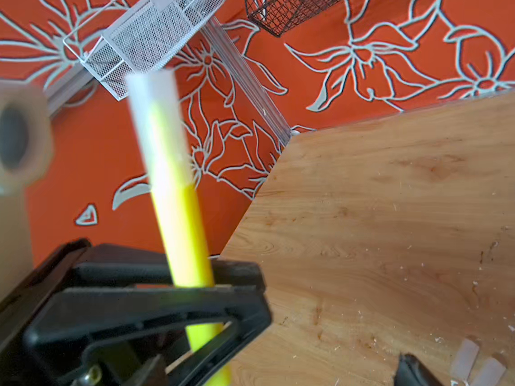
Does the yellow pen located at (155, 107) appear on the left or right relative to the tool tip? Left.
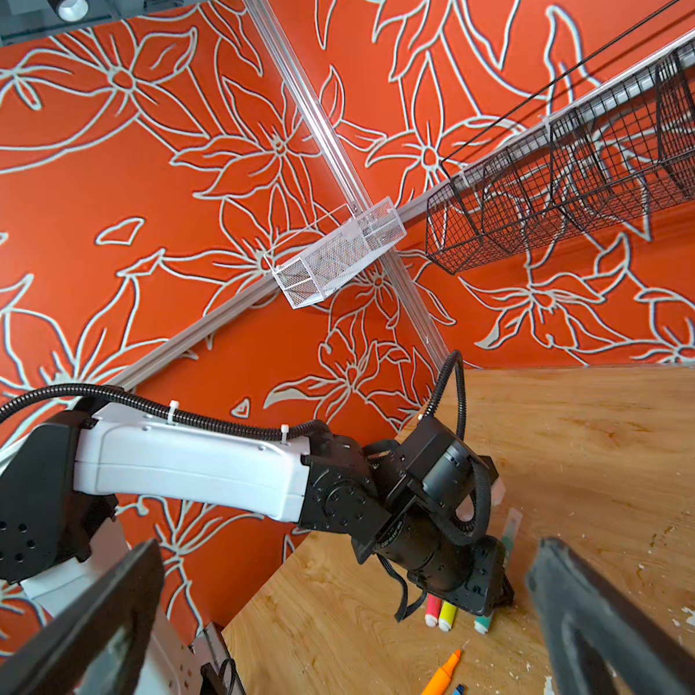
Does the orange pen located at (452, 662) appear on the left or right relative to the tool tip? Right.
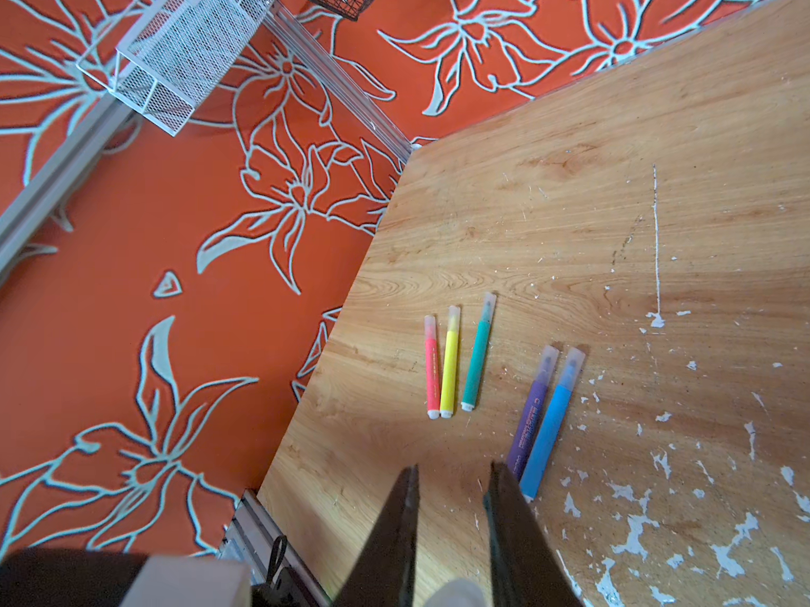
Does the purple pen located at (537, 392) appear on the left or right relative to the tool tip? Right.
